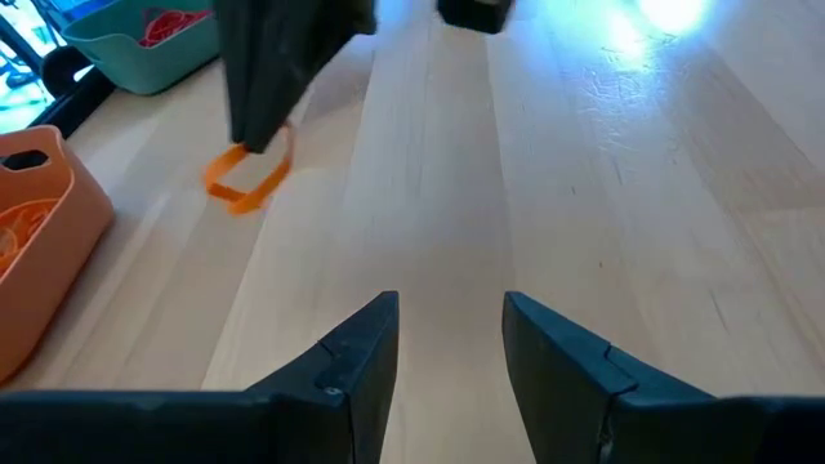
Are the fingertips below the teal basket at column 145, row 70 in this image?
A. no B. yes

B

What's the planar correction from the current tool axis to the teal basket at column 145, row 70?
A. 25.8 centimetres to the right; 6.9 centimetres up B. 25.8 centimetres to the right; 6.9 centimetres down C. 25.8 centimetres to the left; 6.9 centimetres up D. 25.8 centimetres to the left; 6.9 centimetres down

C

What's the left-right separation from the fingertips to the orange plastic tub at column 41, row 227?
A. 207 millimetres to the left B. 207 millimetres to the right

A

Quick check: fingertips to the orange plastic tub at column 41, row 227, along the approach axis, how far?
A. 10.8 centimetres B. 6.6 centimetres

A

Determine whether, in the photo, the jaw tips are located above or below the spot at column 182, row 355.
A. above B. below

A

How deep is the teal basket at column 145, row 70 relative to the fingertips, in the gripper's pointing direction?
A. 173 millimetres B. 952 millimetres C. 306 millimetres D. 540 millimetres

C

